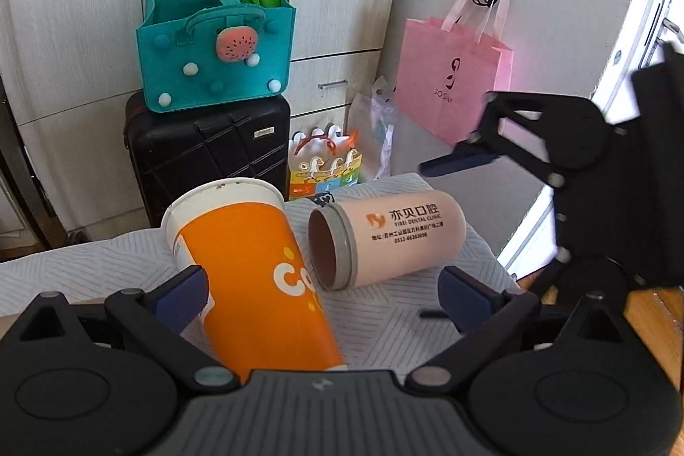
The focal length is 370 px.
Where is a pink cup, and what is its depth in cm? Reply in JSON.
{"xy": [390, 239], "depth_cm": 24.5}
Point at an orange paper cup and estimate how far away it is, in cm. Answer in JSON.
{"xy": [261, 288], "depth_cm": 18.6}
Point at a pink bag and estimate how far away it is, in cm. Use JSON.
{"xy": [455, 85], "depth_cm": 87.1}
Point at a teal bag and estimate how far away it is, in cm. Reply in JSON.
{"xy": [216, 50], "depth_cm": 59.1}
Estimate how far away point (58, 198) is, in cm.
75.1
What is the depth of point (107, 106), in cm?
70.6
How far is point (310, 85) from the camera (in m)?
0.964
